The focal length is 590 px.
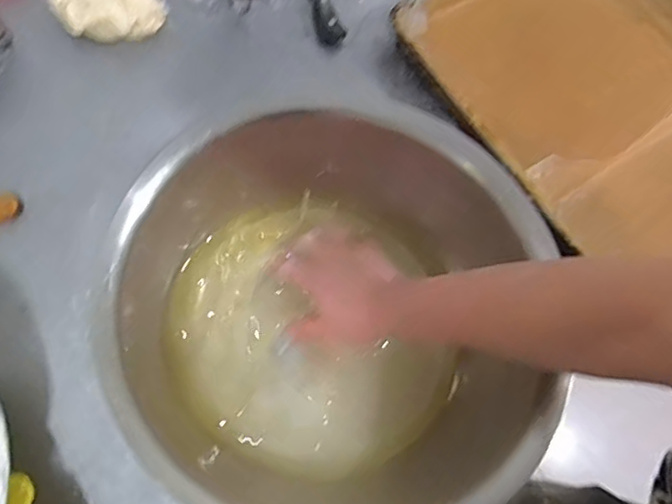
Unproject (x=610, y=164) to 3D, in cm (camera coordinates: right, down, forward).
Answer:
(35.0, -11.3, 79.2)

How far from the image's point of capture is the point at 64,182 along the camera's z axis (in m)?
0.671

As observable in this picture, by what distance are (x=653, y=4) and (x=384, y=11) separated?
0.379m

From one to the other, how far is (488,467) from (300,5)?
0.628m

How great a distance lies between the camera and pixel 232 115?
73.9 cm

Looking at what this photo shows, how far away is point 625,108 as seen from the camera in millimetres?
822

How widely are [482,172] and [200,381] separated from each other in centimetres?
35.6

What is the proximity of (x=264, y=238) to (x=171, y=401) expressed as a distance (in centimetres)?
19.8

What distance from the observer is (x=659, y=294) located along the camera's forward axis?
384 millimetres

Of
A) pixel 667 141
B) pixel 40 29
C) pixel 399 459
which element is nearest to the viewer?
pixel 399 459

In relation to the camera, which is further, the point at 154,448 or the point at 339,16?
the point at 339,16

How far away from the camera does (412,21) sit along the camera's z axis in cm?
75.7

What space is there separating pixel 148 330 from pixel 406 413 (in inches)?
10.87

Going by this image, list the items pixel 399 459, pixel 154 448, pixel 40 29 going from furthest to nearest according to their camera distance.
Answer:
pixel 40 29
pixel 399 459
pixel 154 448

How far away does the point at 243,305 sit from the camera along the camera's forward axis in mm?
637

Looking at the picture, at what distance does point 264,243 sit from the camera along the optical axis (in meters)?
0.650

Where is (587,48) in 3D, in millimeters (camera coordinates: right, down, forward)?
(342, -279, 843)

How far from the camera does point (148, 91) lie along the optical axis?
738 millimetres

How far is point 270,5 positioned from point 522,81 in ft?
1.161

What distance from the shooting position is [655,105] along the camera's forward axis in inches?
32.63

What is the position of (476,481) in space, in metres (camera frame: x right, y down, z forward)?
(0.136, 0.225, 0.598)

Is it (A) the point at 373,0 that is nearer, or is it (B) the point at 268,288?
(B) the point at 268,288

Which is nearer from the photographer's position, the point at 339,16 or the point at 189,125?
the point at 189,125
